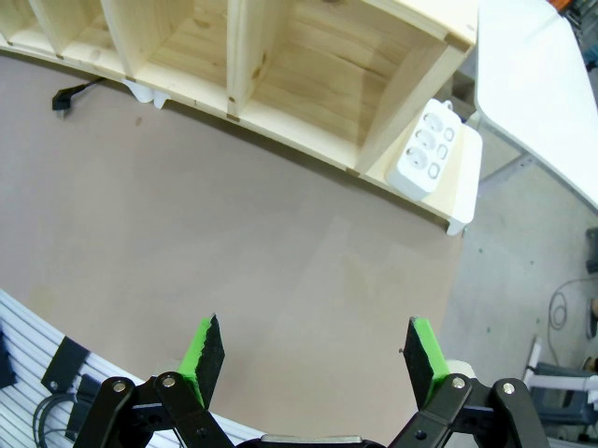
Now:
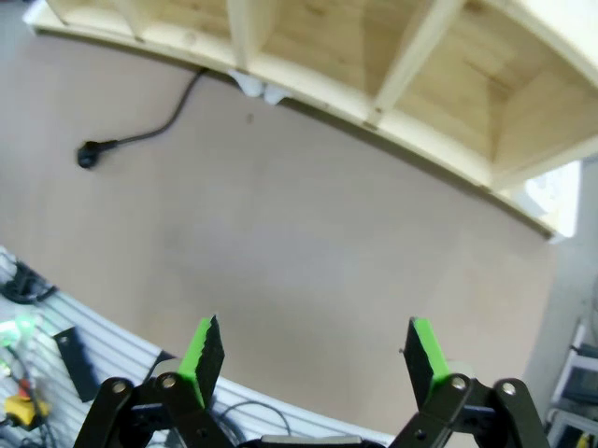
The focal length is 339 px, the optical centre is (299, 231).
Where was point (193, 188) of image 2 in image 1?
[85, 180]
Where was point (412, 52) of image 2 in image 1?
[229, 33]
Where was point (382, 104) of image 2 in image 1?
[233, 92]
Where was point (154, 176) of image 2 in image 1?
[57, 171]
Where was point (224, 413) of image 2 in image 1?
hidden
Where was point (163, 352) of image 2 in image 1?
[66, 339]
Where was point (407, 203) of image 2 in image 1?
[277, 192]
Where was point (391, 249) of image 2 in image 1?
[257, 235]
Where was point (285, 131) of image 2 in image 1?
[167, 130]
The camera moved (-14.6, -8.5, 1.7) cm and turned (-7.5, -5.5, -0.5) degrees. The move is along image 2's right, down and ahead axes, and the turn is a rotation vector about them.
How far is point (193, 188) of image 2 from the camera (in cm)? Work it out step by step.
Same point in image 1: (85, 180)
Lens distortion: too large to triangulate
Depth ≈ 46.2 cm
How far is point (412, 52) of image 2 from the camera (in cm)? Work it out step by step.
Same point in image 1: (229, 33)
Lens distortion: too large to triangulate
Depth ≈ 26.6 cm
